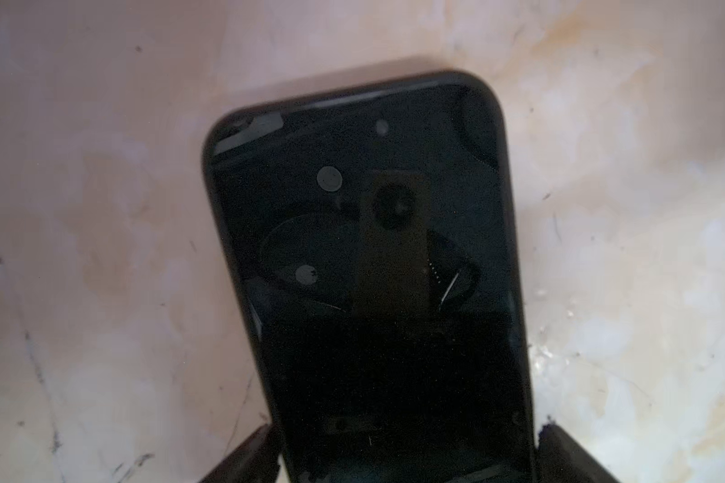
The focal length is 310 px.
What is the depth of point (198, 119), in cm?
8.1
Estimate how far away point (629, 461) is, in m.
0.11
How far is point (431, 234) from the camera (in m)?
0.08
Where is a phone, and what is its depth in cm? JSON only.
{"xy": [358, 182], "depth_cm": 7.9}
